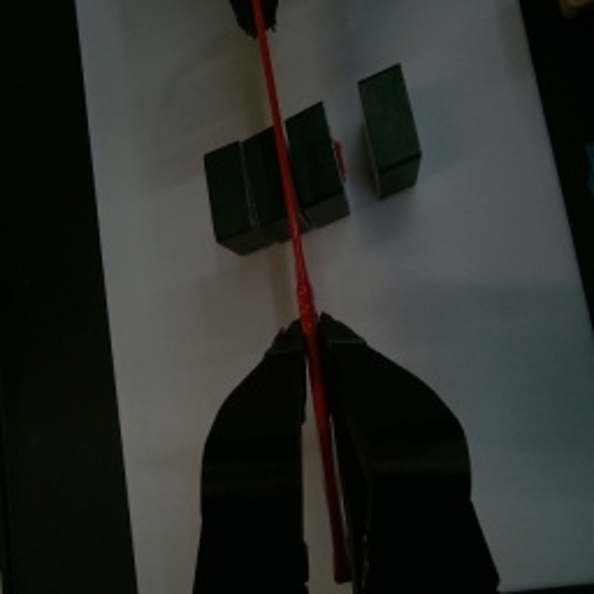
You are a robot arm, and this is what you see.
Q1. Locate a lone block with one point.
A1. (x=388, y=128)

